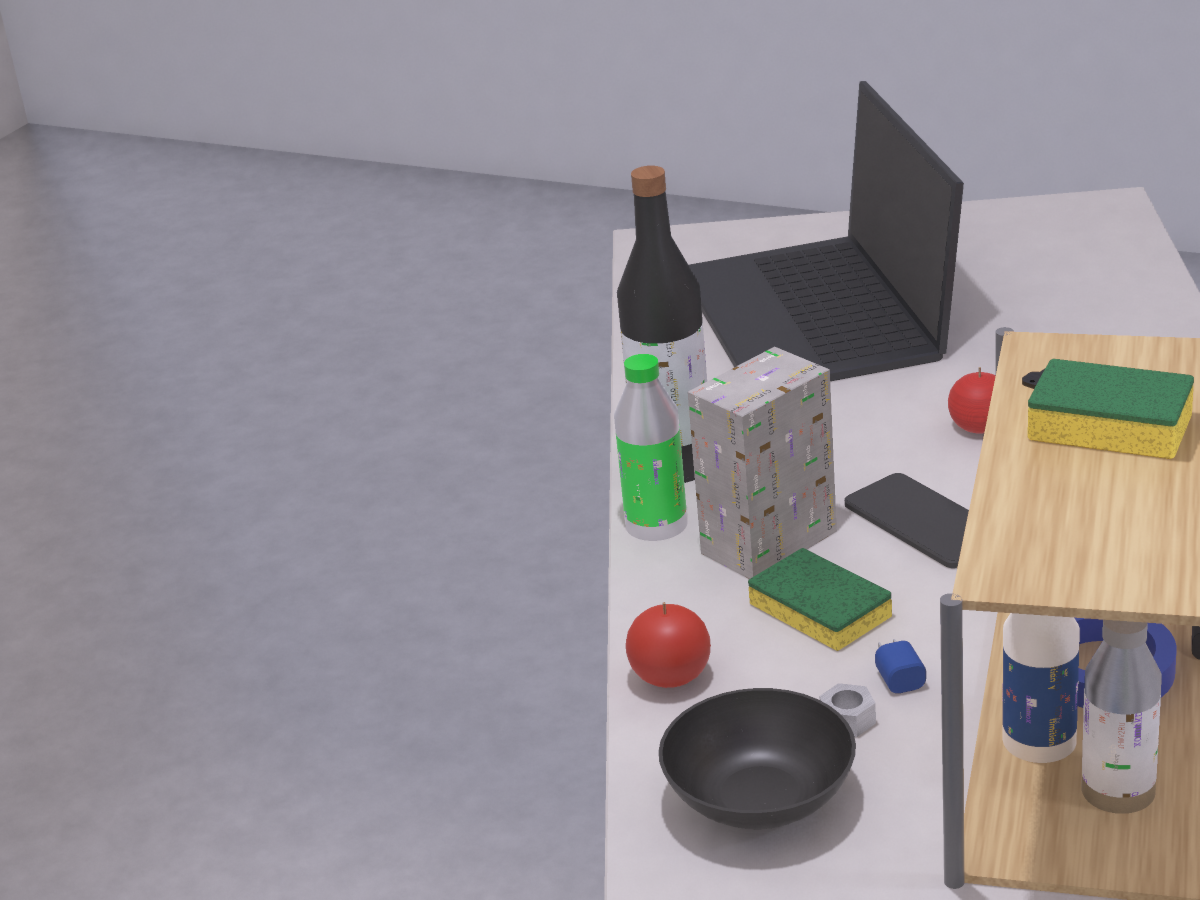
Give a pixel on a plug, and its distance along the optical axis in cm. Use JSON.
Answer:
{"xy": [900, 666], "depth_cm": 164.1}

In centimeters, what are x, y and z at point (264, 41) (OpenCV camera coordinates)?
(-84.0, -102.3, 522.0)

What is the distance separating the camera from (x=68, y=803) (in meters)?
3.149

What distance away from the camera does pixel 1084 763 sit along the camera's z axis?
150.3 centimetres

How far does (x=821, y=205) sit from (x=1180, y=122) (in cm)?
84.0

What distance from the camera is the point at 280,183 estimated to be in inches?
204.16

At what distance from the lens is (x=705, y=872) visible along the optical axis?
4.912 feet

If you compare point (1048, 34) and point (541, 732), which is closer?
point (541, 732)

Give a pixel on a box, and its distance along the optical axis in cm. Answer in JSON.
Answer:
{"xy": [763, 461], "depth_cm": 176.2}

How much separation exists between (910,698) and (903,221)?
2.261ft

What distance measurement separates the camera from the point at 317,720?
10.724 feet

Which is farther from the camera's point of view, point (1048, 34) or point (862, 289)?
point (1048, 34)

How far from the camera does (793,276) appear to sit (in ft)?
7.503

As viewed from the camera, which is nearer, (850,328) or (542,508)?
(850,328)

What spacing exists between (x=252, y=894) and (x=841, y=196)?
2.368m

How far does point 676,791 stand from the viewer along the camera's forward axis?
59.69 inches

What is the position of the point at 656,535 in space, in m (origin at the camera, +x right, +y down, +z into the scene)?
(0.051, 0.077, 1.876)

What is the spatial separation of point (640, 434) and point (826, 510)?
179mm

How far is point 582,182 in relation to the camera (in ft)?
16.396
